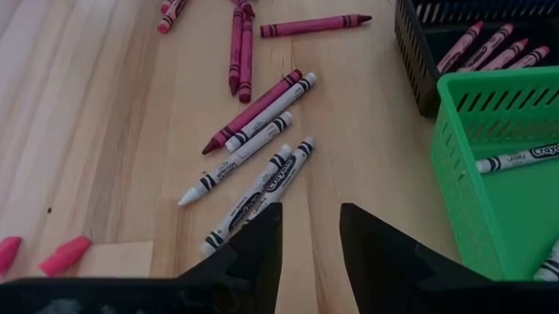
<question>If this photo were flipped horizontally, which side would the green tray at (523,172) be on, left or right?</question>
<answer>left</answer>
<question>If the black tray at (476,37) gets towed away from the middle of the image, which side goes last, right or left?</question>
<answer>left</answer>
